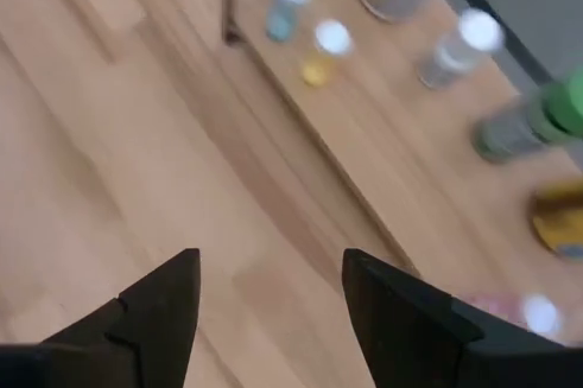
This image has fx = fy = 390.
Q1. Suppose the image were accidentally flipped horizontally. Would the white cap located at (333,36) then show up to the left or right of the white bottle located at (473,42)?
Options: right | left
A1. right

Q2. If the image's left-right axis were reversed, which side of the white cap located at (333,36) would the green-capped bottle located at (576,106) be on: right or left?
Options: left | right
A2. left

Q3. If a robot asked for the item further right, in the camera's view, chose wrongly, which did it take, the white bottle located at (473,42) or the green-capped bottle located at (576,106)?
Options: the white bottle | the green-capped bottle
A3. the white bottle

